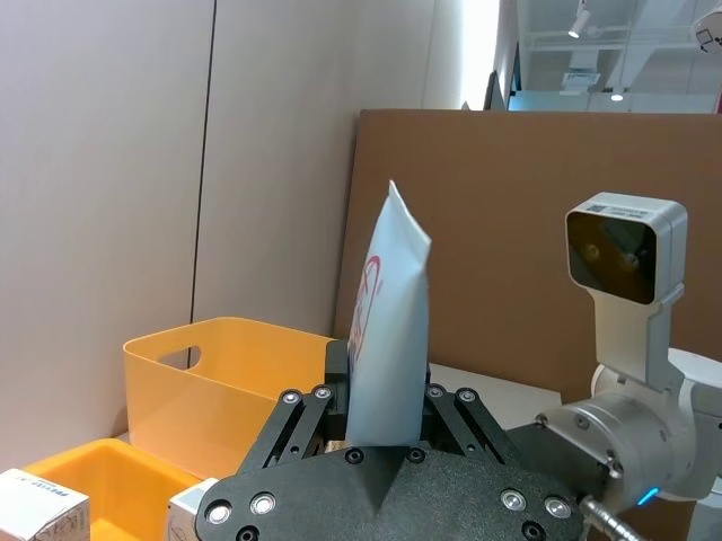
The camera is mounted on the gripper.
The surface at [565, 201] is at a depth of 80 centimetres.
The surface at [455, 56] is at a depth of 167 centimetres.
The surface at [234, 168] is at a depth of 63 centimetres.
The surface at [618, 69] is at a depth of 361 centimetres.
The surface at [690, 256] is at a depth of 72 centimetres.
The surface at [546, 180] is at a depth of 81 centimetres.
